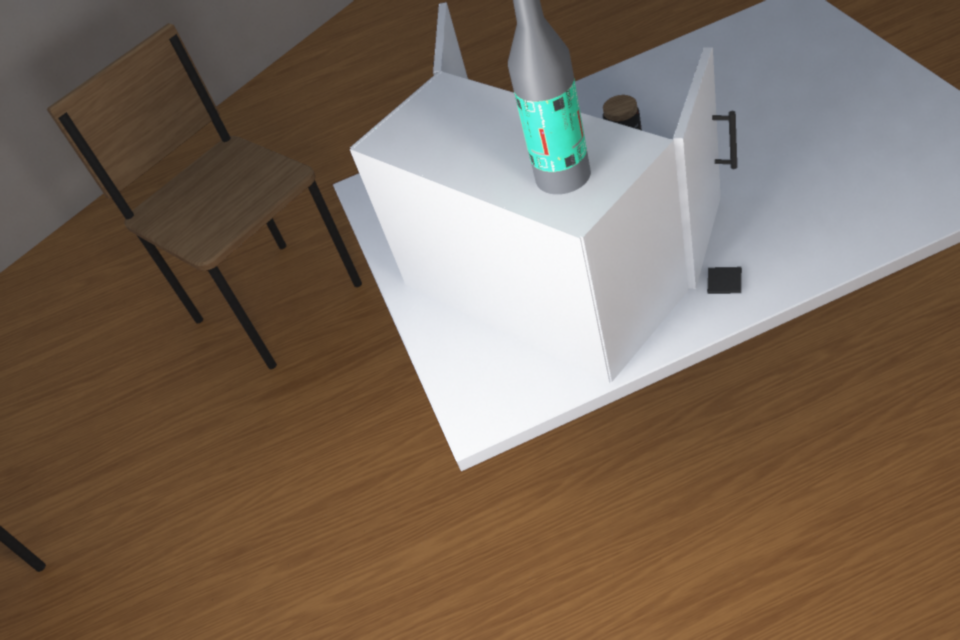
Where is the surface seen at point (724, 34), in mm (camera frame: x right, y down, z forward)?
(500, -584, 1926)

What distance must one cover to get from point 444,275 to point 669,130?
556mm

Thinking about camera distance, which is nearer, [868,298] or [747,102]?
[747,102]

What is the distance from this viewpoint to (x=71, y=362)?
3059mm

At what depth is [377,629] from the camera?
2.191m

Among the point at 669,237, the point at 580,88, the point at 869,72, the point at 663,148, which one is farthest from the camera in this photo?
the point at 580,88

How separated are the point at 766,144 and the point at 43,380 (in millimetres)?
2401

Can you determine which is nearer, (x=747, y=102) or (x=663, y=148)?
(x=663, y=148)

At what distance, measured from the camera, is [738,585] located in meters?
2.066

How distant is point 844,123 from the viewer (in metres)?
1.666

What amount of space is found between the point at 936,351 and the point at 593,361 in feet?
4.481

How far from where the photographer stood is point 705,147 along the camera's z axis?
142.8 centimetres

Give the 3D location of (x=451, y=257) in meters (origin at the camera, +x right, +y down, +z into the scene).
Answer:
(-0.044, -0.097, 1.457)

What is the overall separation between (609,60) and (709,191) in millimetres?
2144

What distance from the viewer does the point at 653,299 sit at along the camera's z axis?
1.407m

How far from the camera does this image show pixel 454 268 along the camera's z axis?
1.477 meters

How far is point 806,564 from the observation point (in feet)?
6.768
